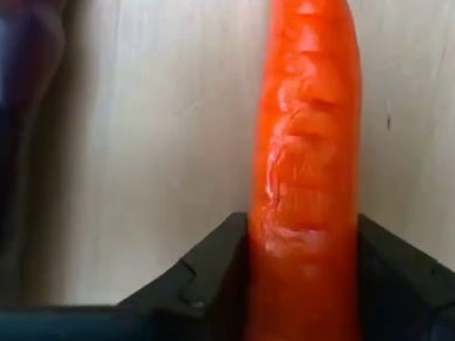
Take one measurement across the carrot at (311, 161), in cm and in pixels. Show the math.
Actual size: about 2.4 cm
Opposite edges: (255, 157), (356, 165)
Size in pixels = sqrt((356 - 255)^2 + (165 - 157)^2) = 101 px
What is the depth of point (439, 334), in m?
0.057
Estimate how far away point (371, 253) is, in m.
0.082
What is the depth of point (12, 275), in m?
0.091
